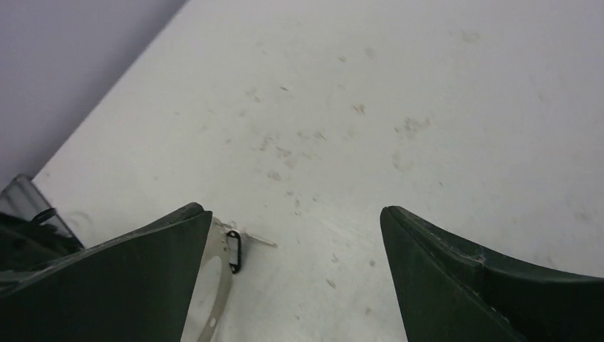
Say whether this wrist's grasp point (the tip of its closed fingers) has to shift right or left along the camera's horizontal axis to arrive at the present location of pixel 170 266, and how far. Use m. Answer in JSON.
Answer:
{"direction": "left", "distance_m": 0.041}

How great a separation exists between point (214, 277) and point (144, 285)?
0.282 metres

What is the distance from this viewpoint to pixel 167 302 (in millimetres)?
103

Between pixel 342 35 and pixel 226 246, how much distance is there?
1.118 ft

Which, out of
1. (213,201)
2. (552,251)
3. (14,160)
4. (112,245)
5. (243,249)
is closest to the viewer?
(112,245)

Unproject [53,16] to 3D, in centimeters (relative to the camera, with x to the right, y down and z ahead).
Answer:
(-44.6, -27.8, 55.3)

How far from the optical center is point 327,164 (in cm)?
36.8

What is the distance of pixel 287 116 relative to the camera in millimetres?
425

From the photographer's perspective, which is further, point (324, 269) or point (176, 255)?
point (324, 269)

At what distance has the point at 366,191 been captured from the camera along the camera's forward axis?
0.335 meters

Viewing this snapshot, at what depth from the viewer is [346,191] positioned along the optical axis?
0.343 m

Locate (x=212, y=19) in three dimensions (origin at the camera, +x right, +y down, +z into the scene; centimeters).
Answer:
(-17.4, -30.0, 61.2)

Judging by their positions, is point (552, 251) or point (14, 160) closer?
point (552, 251)

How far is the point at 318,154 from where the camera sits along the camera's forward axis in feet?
1.239

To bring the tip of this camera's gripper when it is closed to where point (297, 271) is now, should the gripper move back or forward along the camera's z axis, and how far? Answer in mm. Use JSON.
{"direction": "forward", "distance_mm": 171}

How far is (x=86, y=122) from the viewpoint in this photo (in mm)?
608

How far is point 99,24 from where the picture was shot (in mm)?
610

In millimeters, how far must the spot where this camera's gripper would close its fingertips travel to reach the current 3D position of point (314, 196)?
205

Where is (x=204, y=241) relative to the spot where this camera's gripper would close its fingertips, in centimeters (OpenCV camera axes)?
(-4.2, 1.5, -0.4)

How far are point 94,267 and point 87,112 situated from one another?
2.366ft

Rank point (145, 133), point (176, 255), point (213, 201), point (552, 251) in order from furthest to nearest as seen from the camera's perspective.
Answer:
point (145, 133) → point (213, 201) → point (552, 251) → point (176, 255)

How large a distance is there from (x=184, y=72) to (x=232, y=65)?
10.6cm

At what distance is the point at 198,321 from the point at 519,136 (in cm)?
38.4

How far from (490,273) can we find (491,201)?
0.262m

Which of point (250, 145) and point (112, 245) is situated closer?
point (112, 245)

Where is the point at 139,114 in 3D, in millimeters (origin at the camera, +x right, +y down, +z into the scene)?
(-287, -101, 553)

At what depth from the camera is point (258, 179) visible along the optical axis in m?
0.392
